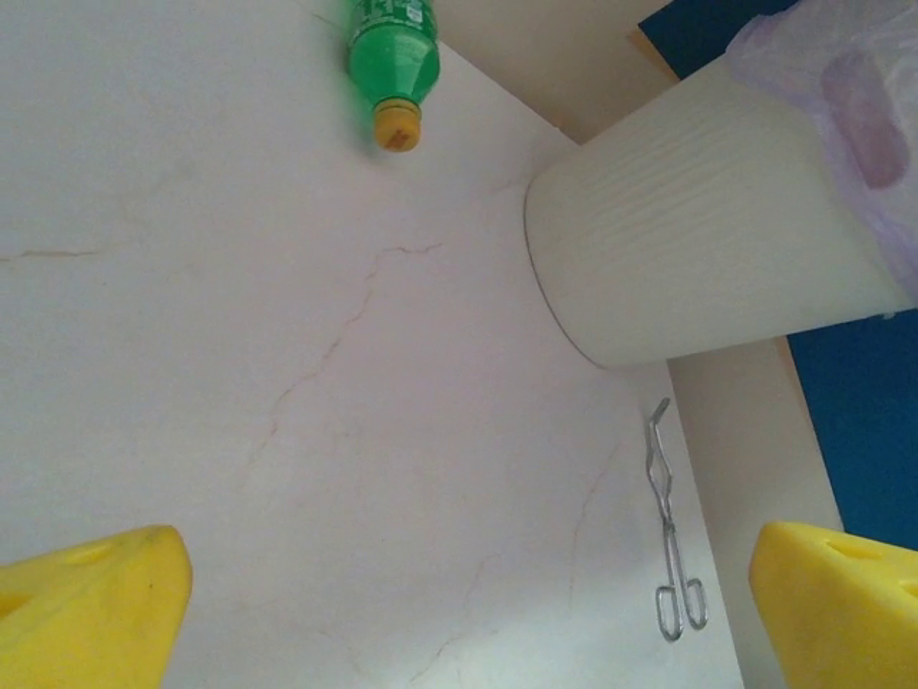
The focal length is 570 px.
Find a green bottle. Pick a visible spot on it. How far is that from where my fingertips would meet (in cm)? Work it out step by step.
Where the fingertips would meet: at (469, 553), depth ≈ 9.4 cm
Green bottle: at (393, 61), depth ≈ 35.7 cm
Ahead = object depth - fingertip depth = 35.7 - 9.4 = 26.3 cm
Right of the fingertips ≈ -4.3 cm
Down from the fingertips ≈ -21.5 cm
Straight-line distance = √(ahead² + right² + down²) = √(26.3² + (-4.3)² + (-21.5)²) = 34.2 cm
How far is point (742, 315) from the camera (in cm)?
44.4
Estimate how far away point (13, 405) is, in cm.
19.7
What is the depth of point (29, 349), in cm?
20.5
